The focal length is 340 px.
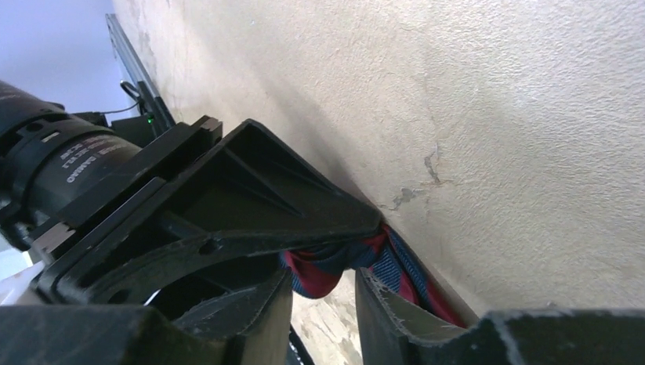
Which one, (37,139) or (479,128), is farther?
(37,139)

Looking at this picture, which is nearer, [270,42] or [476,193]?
[476,193]

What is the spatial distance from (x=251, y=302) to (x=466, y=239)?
0.276 ft

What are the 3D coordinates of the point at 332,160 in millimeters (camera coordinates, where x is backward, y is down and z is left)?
(-190, -12, -6)

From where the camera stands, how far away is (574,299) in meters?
0.10

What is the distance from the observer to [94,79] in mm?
725

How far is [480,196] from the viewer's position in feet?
0.39

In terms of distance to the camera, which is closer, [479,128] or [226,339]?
[226,339]

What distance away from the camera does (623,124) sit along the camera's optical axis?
82mm

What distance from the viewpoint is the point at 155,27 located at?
424mm

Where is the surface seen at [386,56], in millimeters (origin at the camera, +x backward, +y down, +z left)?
(-136, -50, -26)

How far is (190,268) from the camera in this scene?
12.7 centimetres

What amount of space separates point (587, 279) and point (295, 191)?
0.11m

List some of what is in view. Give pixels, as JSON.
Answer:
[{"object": "tie", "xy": [341, 264]}]

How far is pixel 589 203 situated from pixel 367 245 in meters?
0.10

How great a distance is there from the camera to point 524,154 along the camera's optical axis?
10.3cm

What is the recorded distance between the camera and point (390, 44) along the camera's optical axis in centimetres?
13.3

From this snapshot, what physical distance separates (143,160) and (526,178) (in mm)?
141
